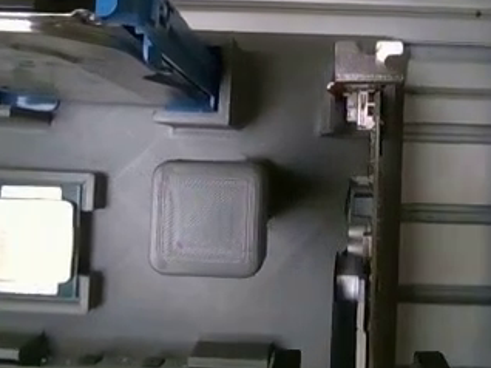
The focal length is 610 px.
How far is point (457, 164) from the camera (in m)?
0.301
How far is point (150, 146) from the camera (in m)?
0.295
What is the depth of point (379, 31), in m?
0.303
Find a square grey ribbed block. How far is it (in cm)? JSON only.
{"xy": [210, 204], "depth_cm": 15.3}
